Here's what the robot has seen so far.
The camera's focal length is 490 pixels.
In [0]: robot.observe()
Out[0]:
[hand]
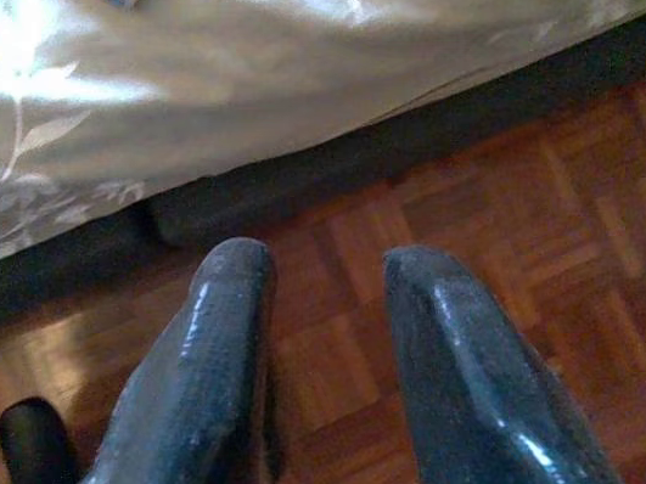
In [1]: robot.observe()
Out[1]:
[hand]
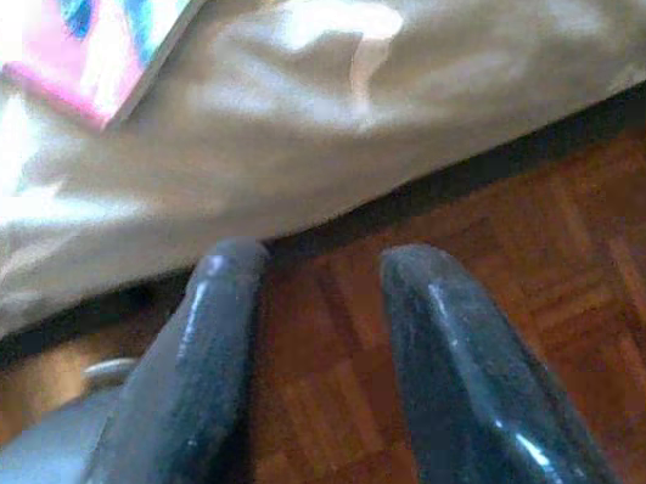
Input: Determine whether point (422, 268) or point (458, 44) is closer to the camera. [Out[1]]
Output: point (422, 268)
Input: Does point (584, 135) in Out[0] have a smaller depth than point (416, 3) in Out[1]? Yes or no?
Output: no
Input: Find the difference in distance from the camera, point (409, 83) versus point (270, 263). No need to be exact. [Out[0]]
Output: ~30 cm
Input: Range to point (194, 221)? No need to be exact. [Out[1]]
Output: ~27 cm
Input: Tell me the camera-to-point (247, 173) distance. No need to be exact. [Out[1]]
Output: ~26 cm
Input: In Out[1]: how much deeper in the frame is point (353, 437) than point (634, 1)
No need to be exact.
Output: ~46 cm
